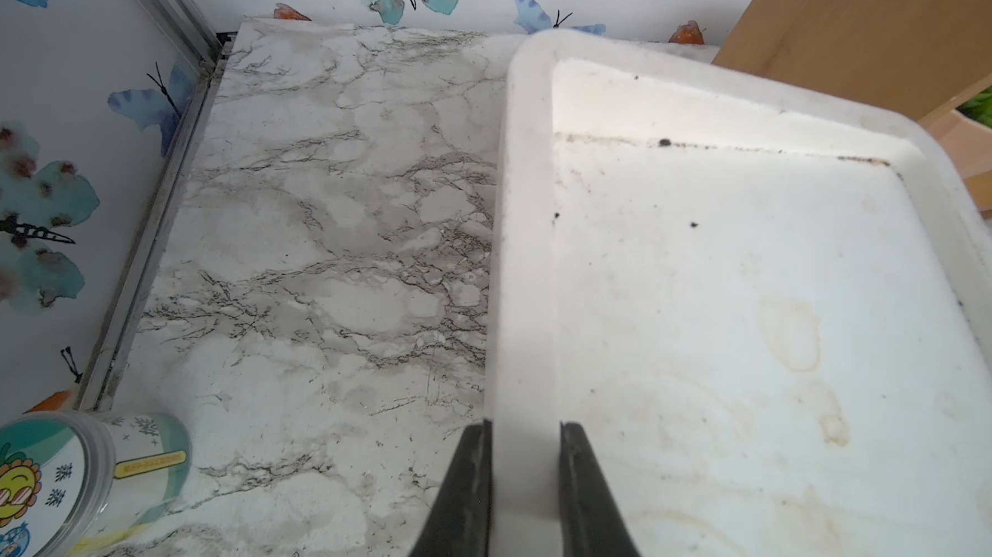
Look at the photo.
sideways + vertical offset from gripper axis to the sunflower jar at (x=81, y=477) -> 25.7 centimeters left, 13.3 centimeters down.
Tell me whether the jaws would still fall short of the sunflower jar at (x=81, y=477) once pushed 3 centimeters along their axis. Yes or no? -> Yes.
